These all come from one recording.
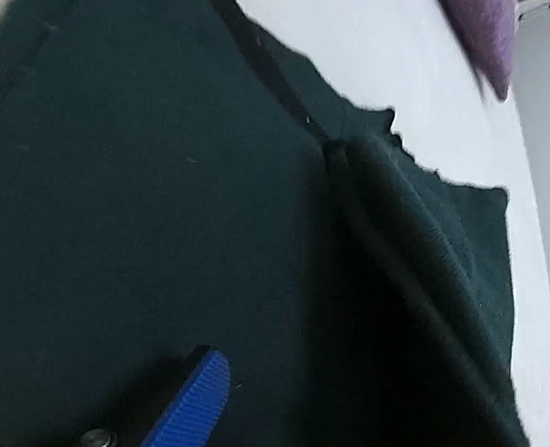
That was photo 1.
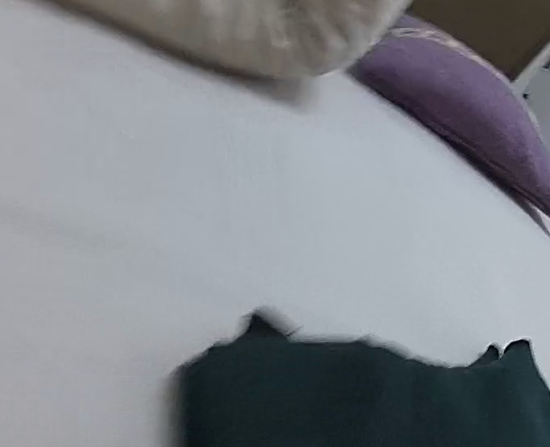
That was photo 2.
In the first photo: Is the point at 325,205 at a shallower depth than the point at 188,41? Nope.
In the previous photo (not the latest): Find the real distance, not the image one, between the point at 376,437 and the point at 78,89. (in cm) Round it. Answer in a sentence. The 3D distance between the point at 376,437 and the point at 78,89 comes to 20 centimeters.
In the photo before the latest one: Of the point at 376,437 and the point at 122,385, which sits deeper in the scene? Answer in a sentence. Comparing the point at 376,437 with the point at 122,385, the object at greater depth is the point at 376,437.
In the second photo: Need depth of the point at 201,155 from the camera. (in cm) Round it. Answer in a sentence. In camera coordinates, the point at 201,155 has a depth of 33 centimeters.
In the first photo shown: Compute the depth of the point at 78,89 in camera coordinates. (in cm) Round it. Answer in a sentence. The camera sees the point at 78,89 at a depth of 13 centimeters.
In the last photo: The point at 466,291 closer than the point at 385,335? Nope.
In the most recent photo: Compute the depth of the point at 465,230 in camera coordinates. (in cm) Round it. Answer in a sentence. The distance between the lens and the point at 465,230 is 52 centimeters.
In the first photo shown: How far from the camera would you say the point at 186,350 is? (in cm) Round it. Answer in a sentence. The point at 186,350 lies at roughly 14 centimeters from the camera.
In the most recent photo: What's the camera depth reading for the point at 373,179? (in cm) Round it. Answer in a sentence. The estimated depth of the point at 373,179 from the camera is 46 centimeters.
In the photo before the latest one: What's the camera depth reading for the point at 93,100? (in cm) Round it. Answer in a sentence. The point at 93,100 lies at roughly 13 centimeters from the camera.
